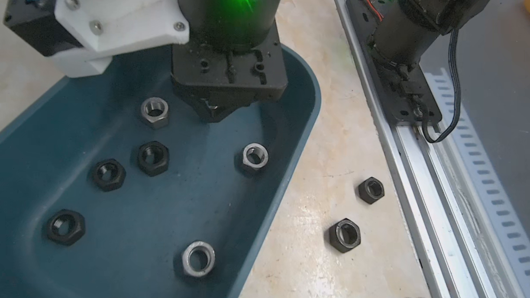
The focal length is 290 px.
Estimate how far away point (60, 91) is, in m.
0.190
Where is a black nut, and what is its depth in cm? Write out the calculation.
Pixel: (154, 155)
Edge pixels: (153, 141), (153, 176)
Size in the image = 176 - 141 = 35 px
True size ~ 2.7 cm
Distance from the camera = focal length * true size / size in the image = 290 * 2.7 / 35 = 22.4 cm
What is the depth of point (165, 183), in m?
0.241
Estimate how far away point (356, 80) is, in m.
0.348
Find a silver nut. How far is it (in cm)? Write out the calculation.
Pixel: (154, 106)
Edge pixels: (154, 97), (154, 128)
Size in the image = 128 - 97 = 31 px
True size ~ 2.8 cm
Distance from the camera = focal length * true size / size in the image = 290 * 2.8 / 31 = 26.2 cm
